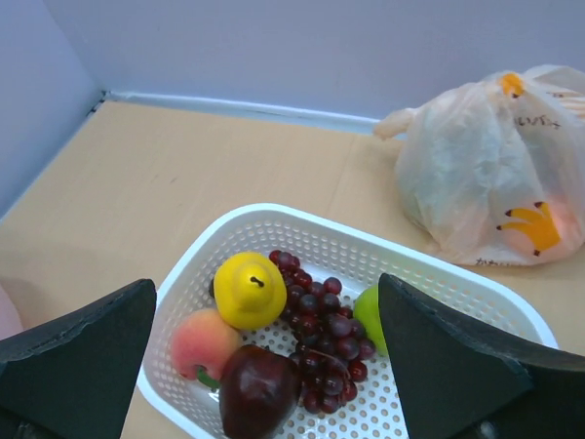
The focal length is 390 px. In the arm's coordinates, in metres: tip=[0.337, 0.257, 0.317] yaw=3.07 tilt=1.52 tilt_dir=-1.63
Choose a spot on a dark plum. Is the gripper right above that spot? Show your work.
Dark plum: pixel (255, 391)
Going straight down, the gripper lands at: (320, 425)
Offset right in the picture ≈ -0.046 m
Offset up in the picture ≈ 0.013 m
Picture right, in the arm's axes = (cos(yaw), sin(yaw)) = (cos(3.07), sin(3.07)) = (-0.997, 0.072)
Picture up, in the arm's axes = (-sin(yaw), cos(yaw)) = (-0.072, -0.997)
Move = offset right × picture right + offset up × picture up = -0.046 × (-0.997, 0.072) + 0.013 × (-0.072, -0.997) = (0.045, -0.016) m
Target = tip + move = (0.337, 0.257) + (0.045, -0.016) = (0.382, 0.241) m
Length of the move = √(0.045² + (-0.016)²) = 0.048 m
Lined up (within 0.02 m)? 0.048 ≥ 0.02, so no
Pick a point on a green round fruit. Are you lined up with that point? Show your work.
Green round fruit: pixel (366, 317)
Going straight down, the gripper lands at: (320, 425)
Offset right in the picture ≈ 0.054 m
Offset up in the picture ≈ 0.084 m
Picture right, in the arm's axes = (cos(yaw), sin(yaw)) = (cos(3.07), sin(3.07)) = (-0.997, 0.072)
Picture up, in the arm's axes = (-sin(yaw), cos(yaw)) = (-0.072, -0.997)
Move = offset right × picture right + offset up × picture up = 0.054 × (-0.997, 0.072) + 0.084 × (-0.072, -0.997) = (-0.060, -0.080) m
Target = tip + move = (0.337, 0.257) + (-0.060, -0.080) = (0.277, 0.177) m
Length of the move = √((-0.060)² + (-0.080)²) = 0.100 m
Lined up (within 0.02 m)? 0.100 ≥ 0.02, so no
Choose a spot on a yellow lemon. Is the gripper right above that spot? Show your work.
Yellow lemon: pixel (247, 288)
Going straight down, the gripper lands at: (320, 425)
Offset right in the picture ≈ -0.049 m
Offset up in the picture ≈ 0.090 m
Picture right, in the arm's axes = (cos(yaw), sin(yaw)) = (cos(3.07), sin(3.07)) = (-0.997, 0.072)
Picture up, in the arm's axes = (-sin(yaw), cos(yaw)) = (-0.072, -0.997)
Move = offset right × picture right + offset up × picture up = -0.049 × (-0.997, 0.072) + 0.090 × (-0.072, -0.997) = (0.042, -0.093) m
Target = tip + move = (0.337, 0.257) + (0.042, -0.093) = (0.379, 0.164) m
Length of the move = √(0.042² + (-0.093)²) = 0.102 m
Lined up (within 0.02 m)? 0.102 ≥ 0.02, so no
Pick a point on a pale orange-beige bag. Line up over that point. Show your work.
Pale orange-beige bag: pixel (490, 175)
Going straight down, the gripper lands at: (320, 425)
Offset right in the picture ≈ 0.190 m
Offset up in the picture ≈ 0.195 m
Picture right, in the arm's axes = (cos(yaw), sin(yaw)) = (cos(3.07), sin(3.07)) = (-0.997, 0.072)
Picture up, in the arm's axes = (-sin(yaw), cos(yaw)) = (-0.072, -0.997)
Move = offset right × picture right + offset up × picture up = 0.190 × (-0.997, 0.072) + 0.195 × (-0.072, -0.997) = (-0.203, -0.181) m
Target = tip + move = (0.337, 0.257) + (-0.203, -0.181) = (0.134, 0.076) m
Length of the move = √((-0.203)² + (-0.181)²) = 0.272 m
Lined up to begin with (within 0.02 m)? 0.272 ≥ 0.02, so no
